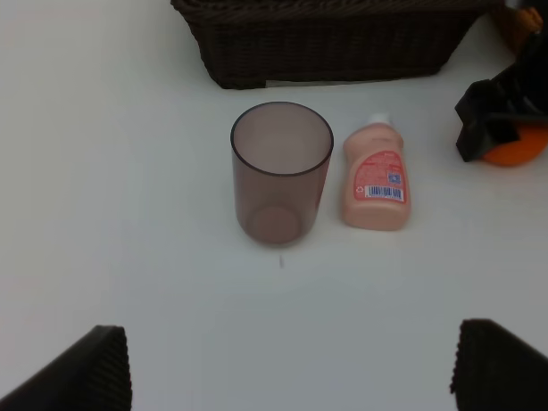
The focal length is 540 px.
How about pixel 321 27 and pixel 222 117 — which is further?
pixel 222 117

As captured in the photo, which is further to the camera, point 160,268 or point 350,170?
point 350,170

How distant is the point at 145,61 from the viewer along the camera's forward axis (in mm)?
545

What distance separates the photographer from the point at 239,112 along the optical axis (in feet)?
1.67

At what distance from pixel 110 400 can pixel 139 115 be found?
41.8 centimetres

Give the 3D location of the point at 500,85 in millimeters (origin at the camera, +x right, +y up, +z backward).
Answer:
(185, 98, -446)

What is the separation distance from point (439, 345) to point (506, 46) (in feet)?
1.21

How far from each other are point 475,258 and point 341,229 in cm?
10.5

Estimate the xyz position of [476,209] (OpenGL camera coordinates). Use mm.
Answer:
(169, -3, -453)

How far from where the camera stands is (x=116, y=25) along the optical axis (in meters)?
0.57

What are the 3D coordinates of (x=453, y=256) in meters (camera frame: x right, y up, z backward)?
(0.140, -0.040, -0.423)

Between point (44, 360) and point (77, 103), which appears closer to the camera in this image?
point (44, 360)

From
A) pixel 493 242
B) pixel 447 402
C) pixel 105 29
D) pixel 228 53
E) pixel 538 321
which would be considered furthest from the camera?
pixel 105 29

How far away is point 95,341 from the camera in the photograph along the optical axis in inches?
4.31

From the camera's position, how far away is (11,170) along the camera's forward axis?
45.3 cm

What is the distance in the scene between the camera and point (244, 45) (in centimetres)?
47.6

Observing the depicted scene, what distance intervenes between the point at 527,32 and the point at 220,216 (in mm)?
348

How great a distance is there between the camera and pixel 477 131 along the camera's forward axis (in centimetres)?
44.2

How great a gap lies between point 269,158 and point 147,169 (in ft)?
0.46

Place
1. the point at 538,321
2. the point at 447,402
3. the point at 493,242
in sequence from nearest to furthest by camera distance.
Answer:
the point at 447,402
the point at 538,321
the point at 493,242

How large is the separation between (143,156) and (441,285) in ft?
0.88

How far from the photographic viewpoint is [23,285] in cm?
39.1

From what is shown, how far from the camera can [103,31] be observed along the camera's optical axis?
1.862ft
